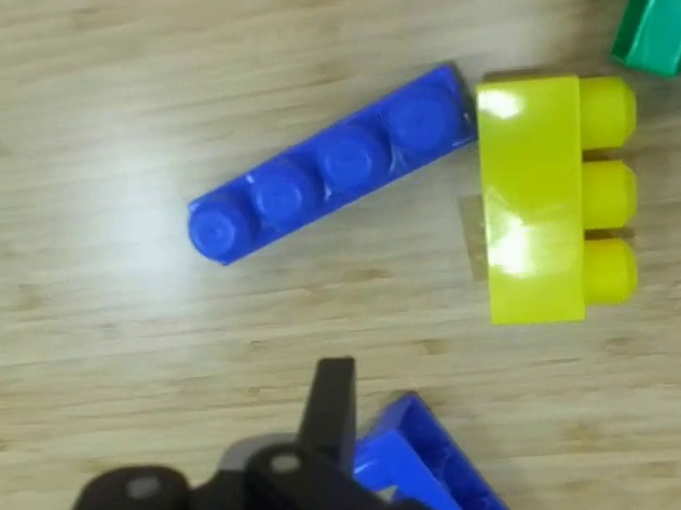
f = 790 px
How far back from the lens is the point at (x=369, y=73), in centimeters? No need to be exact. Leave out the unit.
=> 33
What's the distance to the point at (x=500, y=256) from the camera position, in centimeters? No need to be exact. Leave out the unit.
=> 31
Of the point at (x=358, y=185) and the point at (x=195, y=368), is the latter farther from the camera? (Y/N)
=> Y
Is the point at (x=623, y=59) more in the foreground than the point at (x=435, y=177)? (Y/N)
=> Y
